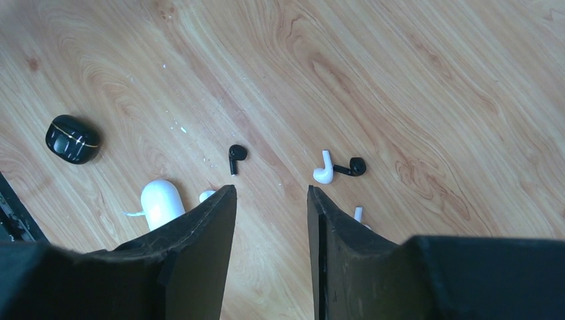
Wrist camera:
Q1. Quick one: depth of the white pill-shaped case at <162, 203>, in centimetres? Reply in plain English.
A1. The distance from the camera to the white pill-shaped case at <162, 203> is 28.0 cm.

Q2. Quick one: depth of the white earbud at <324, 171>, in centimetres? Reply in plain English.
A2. The distance from the camera to the white earbud at <324, 171> is 27.0 cm.

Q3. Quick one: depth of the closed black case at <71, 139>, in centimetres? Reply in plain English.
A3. The distance from the camera to the closed black case at <71, 139> is 29.5 cm.

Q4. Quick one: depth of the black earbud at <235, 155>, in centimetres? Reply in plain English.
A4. The distance from the camera to the black earbud at <235, 155> is 28.3 cm.

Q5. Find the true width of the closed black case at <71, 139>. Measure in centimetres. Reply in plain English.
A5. The closed black case at <71, 139> is approximately 5.4 cm in width.

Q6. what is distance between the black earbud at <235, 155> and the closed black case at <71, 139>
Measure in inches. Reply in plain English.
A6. The actual distance between the black earbud at <235, 155> and the closed black case at <71, 139> is close to 6.8 in.

